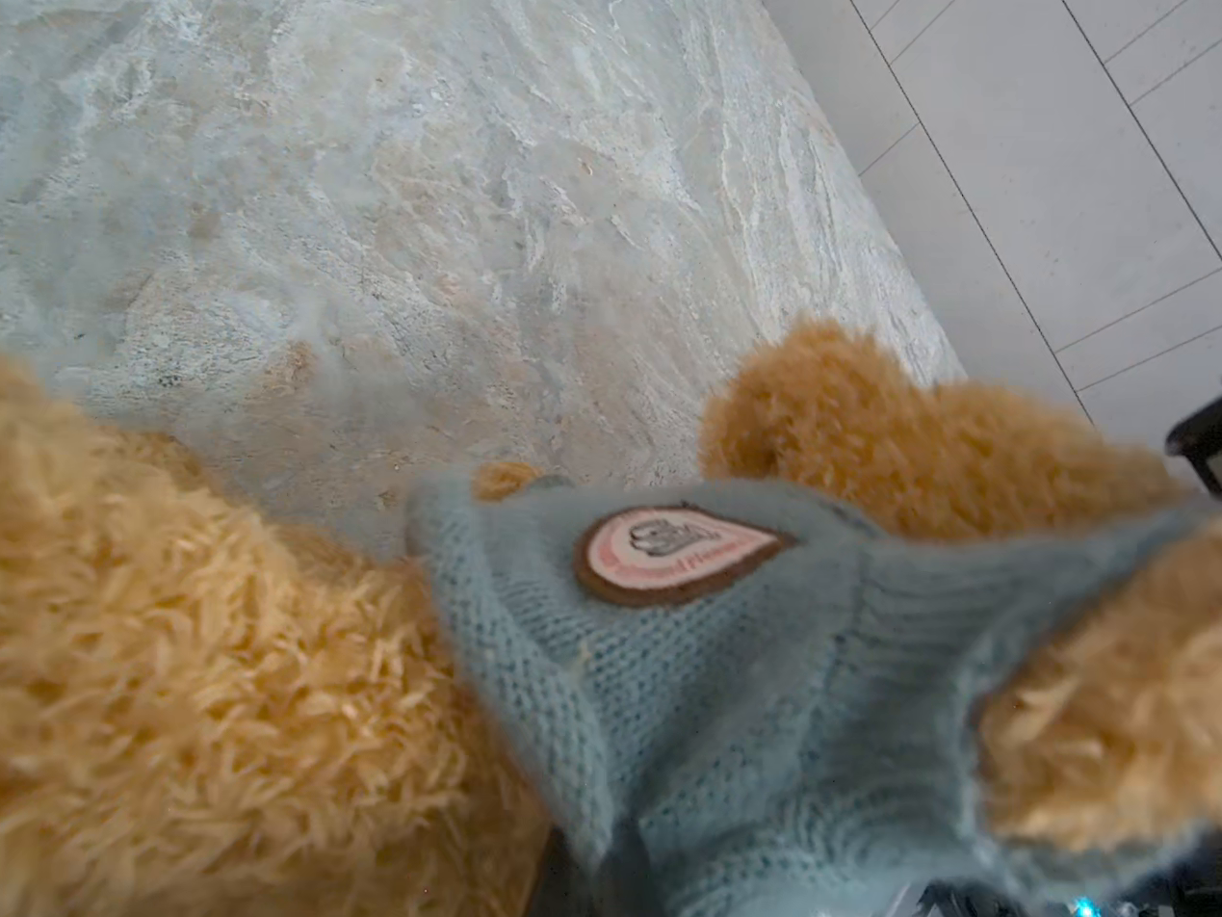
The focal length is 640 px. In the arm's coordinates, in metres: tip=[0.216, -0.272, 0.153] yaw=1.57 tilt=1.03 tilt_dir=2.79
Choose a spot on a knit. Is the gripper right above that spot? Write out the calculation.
Knit: at (799, 814)
Going straight down, the gripper lands at: (346, 840)
Gap right in the image ≈ 0.018 m
Gap up in the image ≈ 0.004 m
Image right, in the arm's axes = (cos(yaw), sin(yaw)) = (cos(1.57), sin(1.57)) = (0.001, 1.000)
Image up, in the arm's axes = (-sin(yaw), cos(yaw)) = (-1.000, 0.001)
Move = gap right × image right + gap up × image up = 0.018 × (0.001, 1.000) + 0.004 × (-1.000, 0.001) = (-0.004, 0.018) m
Goal = tip + move = (0.216, -0.272) + (-0.004, 0.018) = (0.212, -0.254) m
Distance to move = √((-0.004)² + 0.018²) = 0.018 m
Lined up (within 0.02 m)? 0.018 < 0.02, so yes
